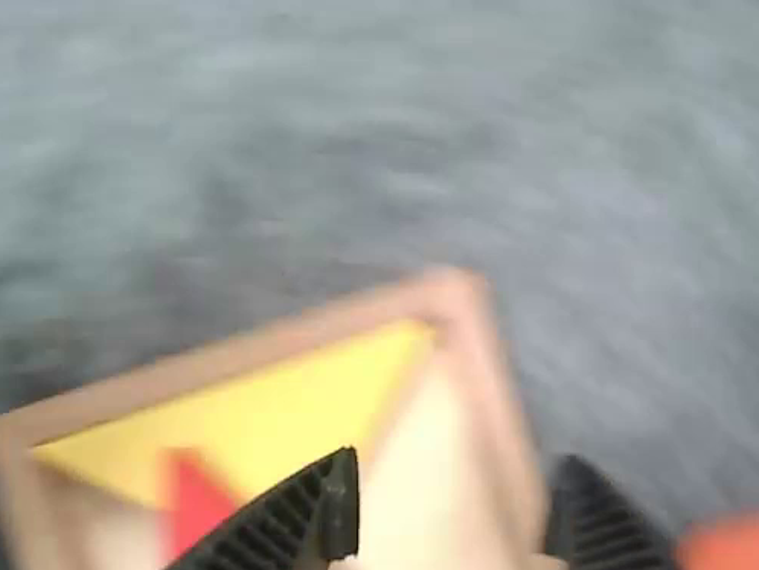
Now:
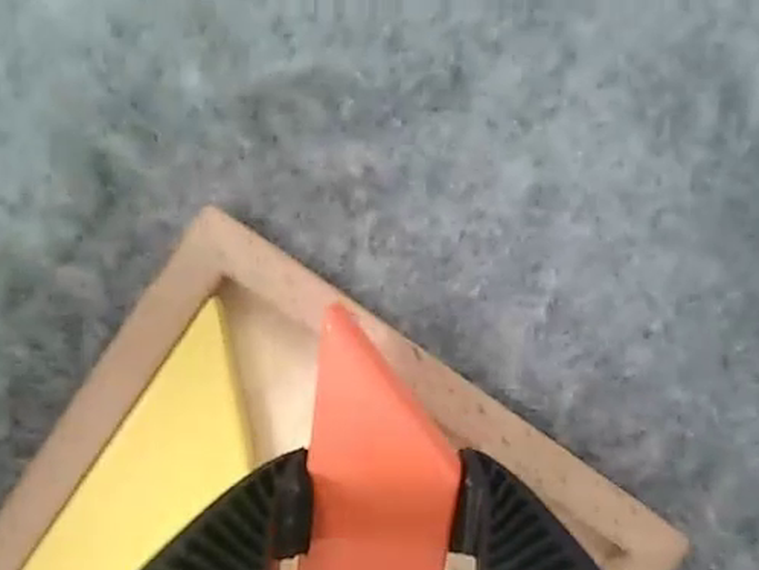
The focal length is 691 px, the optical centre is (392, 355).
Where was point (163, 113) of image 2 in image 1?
[270, 143]
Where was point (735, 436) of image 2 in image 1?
[723, 406]
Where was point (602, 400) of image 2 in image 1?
[614, 373]
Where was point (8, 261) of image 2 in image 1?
[141, 252]
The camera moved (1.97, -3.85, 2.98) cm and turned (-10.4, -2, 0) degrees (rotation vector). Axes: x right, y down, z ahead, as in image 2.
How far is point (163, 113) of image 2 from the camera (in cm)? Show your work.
In image 1: (270, 143)
Lens distortion: small
Corrected for the turn = (270, 143) rotated by (10.4, 2, 0) degrees = (286, -2)
Shift in x = 286 - 163 = 123 px
Pixels from centre = 286 - 392 = -106 px
Depth = (focal length · move right - pixels from centre · move ahead) / shift = (691 · 1.97 - (-106) · 2.98) / 123 = (1361.27 - (-315.88)) / 123 = 1677.15 / 123 = 13.6 cm
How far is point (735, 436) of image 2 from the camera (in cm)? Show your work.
In image 1: (723, 406)
Lens distortion: small
Corrected for the turn = (723, 406) rotated by (10.4, 2, 0) degrees = (754, 280)
Shift in y = 280 - 436 = -156 px
Pixels from centre = 280 - 355 = -75 px
Depth = (focal length · move down - pixels from centre · move ahead) / shift = (691 · (-3.85) - (-75) · 2.98) / (-156) = (-2660.35 - (-223.5)) / (-156) = -2436.85 / (-156) = 15.6 cm
